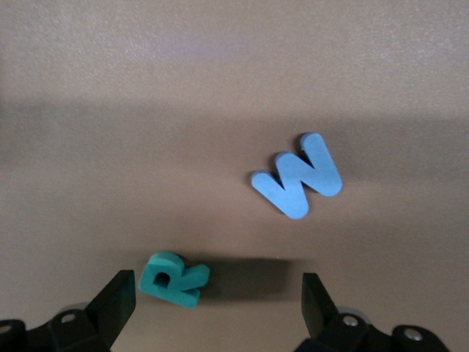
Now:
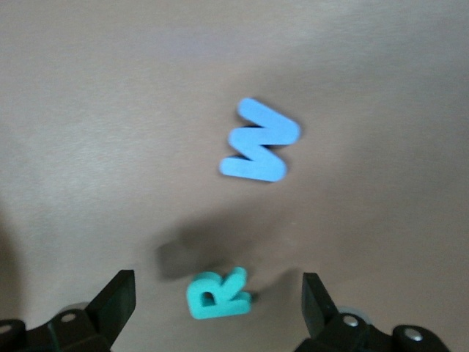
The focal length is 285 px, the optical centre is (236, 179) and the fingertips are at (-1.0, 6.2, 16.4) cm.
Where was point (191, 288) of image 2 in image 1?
[152, 262]
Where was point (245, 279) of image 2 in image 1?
[207, 280]
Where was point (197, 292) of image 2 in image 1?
[156, 268]
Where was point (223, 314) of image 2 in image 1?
[167, 299]
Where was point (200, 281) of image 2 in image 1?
[164, 260]
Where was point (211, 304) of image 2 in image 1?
[162, 285]
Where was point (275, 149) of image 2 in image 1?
[307, 189]
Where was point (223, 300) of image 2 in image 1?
[175, 287]
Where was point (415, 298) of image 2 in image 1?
out of view
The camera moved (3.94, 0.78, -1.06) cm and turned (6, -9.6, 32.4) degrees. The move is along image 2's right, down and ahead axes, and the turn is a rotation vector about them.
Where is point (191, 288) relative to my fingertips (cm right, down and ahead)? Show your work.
Same point in image 1: (152, 262)
Lens distortion: small
With the camera's turn undone = (152, 262) rotated by (-6, 9.6, -32.4) degrees = (263, 312)
Parallax in x = 263 - 191 = 72 px
Pixels from centre = 263 - 236 = 27 px
Depth = (focal length × move right - pixels from centre × move ahead) / parallax = (285 × 3.94 - 27 × (-1.06)) / 72 = (1122.9 - (-28.62)) / 72 = 1151.52 / 72 = 16.0 cm
Right of the camera = (x - centre x) × depth / focal length = (191 - 236) × 16.0 / 285 = -2.5 cm
Down from the camera = (y - centre y) × depth / focal length = (288 - 179) × 16.0 / 285 = 6.1 cm
From the fingertips = (right, down, depth) - fingertips = (-2.5, 6.1, 16.0) - (-1.0, 6.2, 16.4) = (-1.5, -0.1, -0.4) cm
Between the fingers? yes
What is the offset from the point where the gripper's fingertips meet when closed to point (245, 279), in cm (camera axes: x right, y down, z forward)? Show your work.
Same point in image 1: (207, 280)
Lens distortion: small
With the camera's turn undone = (207, 280) rotated by (-6, 9.6, -32.4) degrees = (323, 301)
Parallax in x = 323 - 245 = 78 px
Pixels from centre = 323 - 236 = 87 px
Depth = (focal length × move right - pixels from centre × move ahead) / parallax = (285 × 3.94 - 87 × (-1.06)) / 78 = (1122.9 - (-92.22)) / 78 = 1215.12 / 78 = 15.6 cm
Right of the camera = (x - centre x) × depth / focal length = (245 - 236) × 15.6 / 285 = 0.5 cm
Down from the camera = (y - centre y) × depth / focal length = (279 - 179) × 15.6 / 285 = 5.5 cm
From the fingertips = (right, down, depth) - fingertips = (0.5, 5.5, 15.6) - (-1.0, 6.2, 16.4) = (1.5, -0.7, -0.8) cm
Between the fingers? yes
